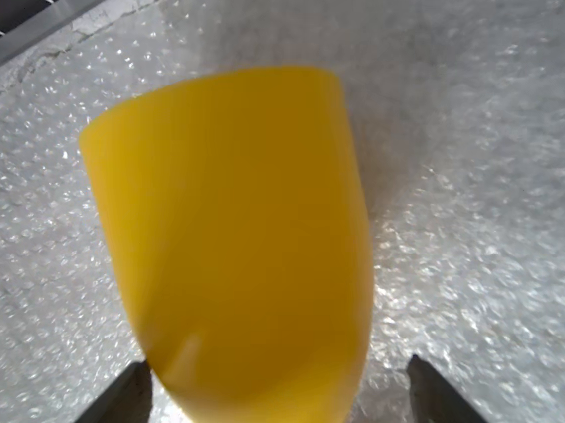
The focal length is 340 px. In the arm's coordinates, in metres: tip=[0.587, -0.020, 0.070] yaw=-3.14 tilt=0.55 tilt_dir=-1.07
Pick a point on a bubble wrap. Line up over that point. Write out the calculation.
Bubble wrap: pixel (548, 45)
Spot straight below the gripper: (323, 321)
Offset right in the image ~ 0.080 m
Offset up in the image ~ 0.102 m
Image right, in the arm's axes = (cos(yaw), sin(yaw)) = (cos(-3.14), sin(-3.14)) = (-1.000, -0.002)
Image up, in the arm's axes = (-sin(yaw), cos(yaw)) = (0.002, -1.000)
Move = offset right * image right + offset up * image up = 0.080 * (-1.000, -0.002) + 0.102 * (0.002, -1.000) = (-0.080, -0.102) m
Goal = tip + move = (0.587, -0.020) + (-0.080, -0.102) = (0.507, -0.122) m
Distance to move = sqrt((-0.080)**2 + (-0.102)**2) = 0.130 m
Lined up already (within 0.02 m)? 0.130 >= 0.02, so no
